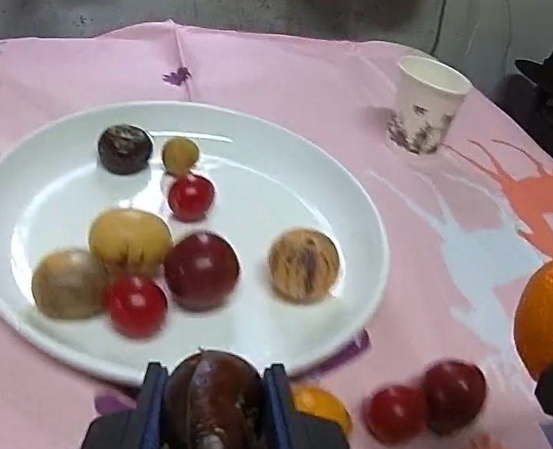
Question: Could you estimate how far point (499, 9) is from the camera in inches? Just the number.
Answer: 46.5

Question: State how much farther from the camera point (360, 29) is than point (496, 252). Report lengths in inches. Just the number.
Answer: 29.7

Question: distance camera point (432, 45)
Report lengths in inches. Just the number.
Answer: 47.1

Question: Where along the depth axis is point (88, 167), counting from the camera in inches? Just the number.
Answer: 13.2

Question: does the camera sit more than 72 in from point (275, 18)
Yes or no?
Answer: No.

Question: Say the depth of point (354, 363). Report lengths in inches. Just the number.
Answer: 10.5

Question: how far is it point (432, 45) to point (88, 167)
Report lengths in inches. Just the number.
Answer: 43.6

